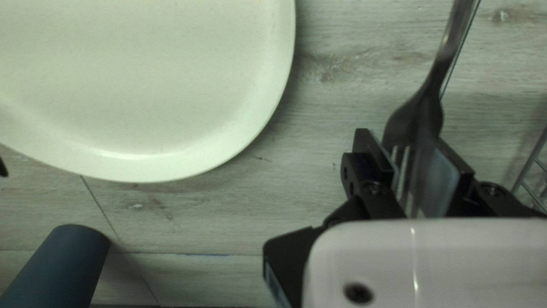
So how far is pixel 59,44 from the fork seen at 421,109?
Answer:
Roughly 0.227 m
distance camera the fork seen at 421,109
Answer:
Roughly 0.127 m
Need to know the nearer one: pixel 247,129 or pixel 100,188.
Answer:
Pixel 247,129
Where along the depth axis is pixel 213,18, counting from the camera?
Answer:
Roughly 0.192 m
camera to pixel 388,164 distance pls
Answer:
Roughly 0.123 m
